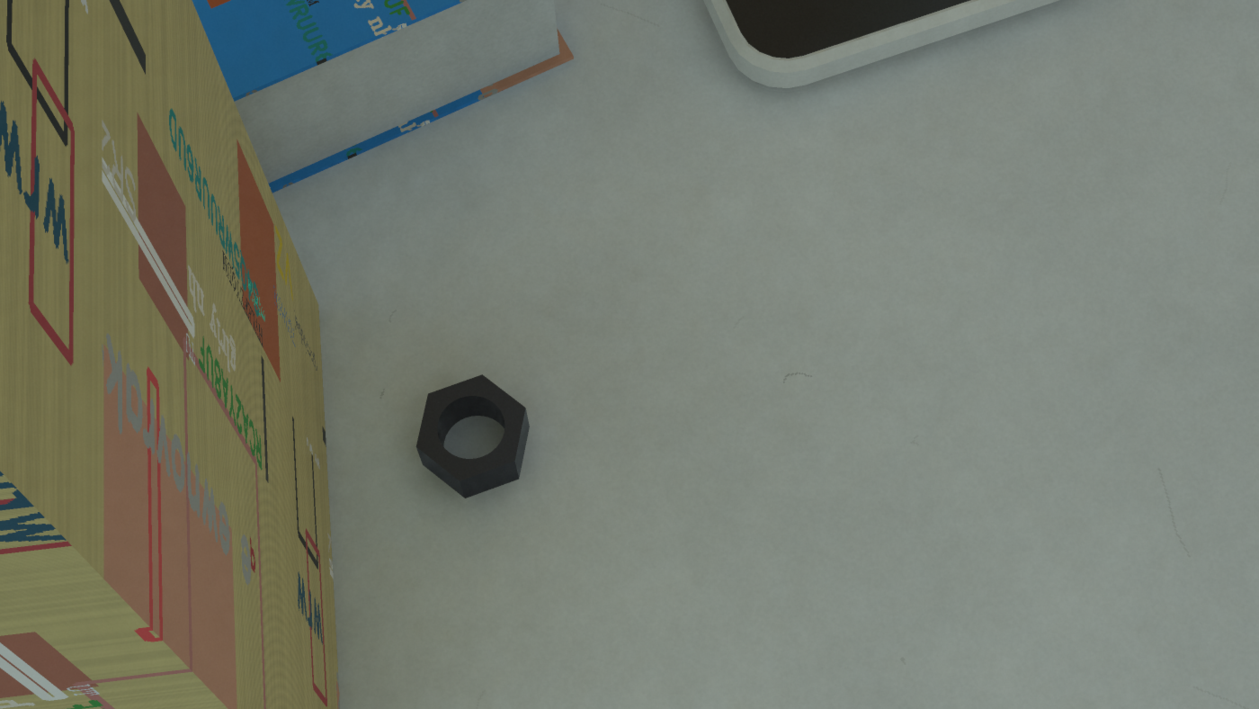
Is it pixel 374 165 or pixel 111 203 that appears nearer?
pixel 111 203

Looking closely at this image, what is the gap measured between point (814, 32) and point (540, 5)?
0.158ft

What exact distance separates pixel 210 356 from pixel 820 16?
148mm

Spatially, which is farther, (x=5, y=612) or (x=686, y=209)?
(x=686, y=209)

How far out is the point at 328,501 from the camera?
0.991 ft

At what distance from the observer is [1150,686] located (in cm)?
28.8

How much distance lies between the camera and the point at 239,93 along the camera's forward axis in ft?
0.980

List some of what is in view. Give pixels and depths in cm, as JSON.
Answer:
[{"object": "nut", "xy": [463, 407], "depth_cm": 30.5}]

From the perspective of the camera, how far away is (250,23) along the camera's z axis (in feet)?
0.998

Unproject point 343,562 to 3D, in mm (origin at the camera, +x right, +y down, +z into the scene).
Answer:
(-46, 33, 299)

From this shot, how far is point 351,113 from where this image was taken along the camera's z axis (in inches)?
12.62

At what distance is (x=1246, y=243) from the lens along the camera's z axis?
31.8 cm

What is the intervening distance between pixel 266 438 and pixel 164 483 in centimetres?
6.2

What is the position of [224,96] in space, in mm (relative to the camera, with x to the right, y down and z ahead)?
(-54, -34, 250)

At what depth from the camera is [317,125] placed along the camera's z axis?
319 mm

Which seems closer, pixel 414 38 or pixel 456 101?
pixel 414 38

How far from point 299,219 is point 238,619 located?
119mm

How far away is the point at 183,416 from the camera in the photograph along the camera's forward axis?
0.203 metres
